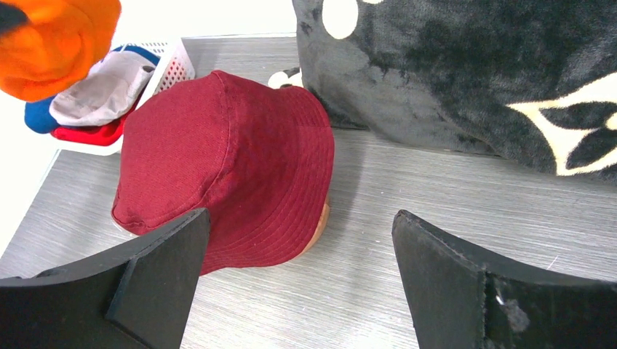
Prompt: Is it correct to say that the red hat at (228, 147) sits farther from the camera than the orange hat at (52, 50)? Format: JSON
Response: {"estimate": "no"}

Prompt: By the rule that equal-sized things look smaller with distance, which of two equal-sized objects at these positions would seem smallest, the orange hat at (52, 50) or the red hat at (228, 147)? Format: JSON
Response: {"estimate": "the orange hat"}

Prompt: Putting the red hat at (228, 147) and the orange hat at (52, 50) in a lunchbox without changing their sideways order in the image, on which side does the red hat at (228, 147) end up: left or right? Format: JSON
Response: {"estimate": "right"}

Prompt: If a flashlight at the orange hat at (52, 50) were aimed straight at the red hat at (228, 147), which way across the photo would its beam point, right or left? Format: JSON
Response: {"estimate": "right"}

